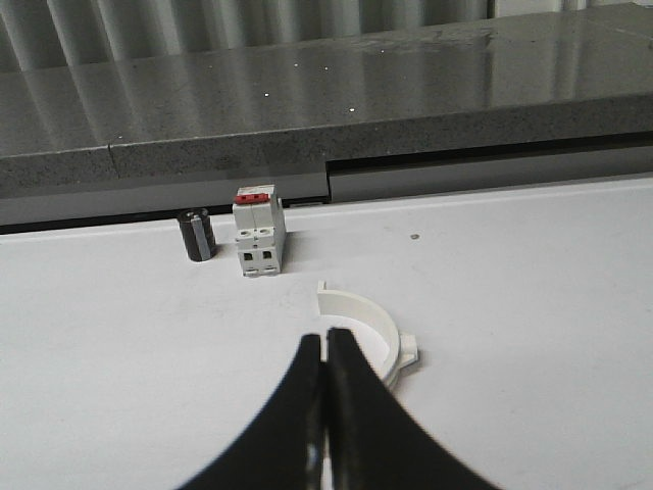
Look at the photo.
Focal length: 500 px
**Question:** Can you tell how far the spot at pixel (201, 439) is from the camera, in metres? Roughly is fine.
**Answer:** It's 0.32 metres away.

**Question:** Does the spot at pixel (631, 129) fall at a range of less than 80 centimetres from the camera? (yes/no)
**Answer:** yes

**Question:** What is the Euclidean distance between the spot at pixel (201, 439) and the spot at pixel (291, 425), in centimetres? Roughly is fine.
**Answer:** 27 centimetres or so.

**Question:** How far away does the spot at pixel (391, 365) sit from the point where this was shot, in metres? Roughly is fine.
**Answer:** The camera is 0.33 metres from the spot at pixel (391, 365).

